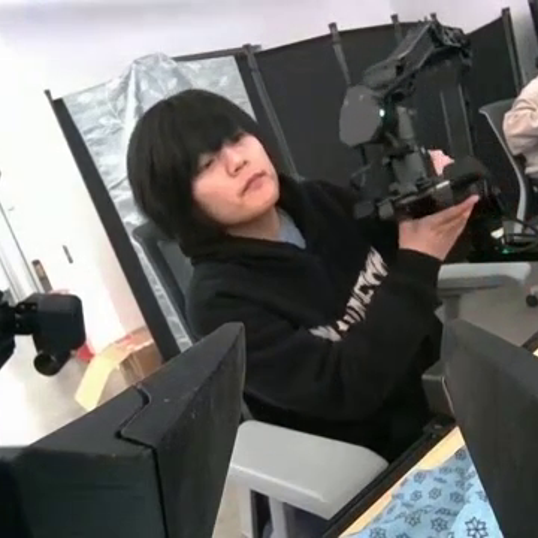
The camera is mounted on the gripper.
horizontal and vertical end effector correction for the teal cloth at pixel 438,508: right: 0.085 m, then down: 0.236 m
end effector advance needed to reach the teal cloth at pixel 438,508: 0.177 m
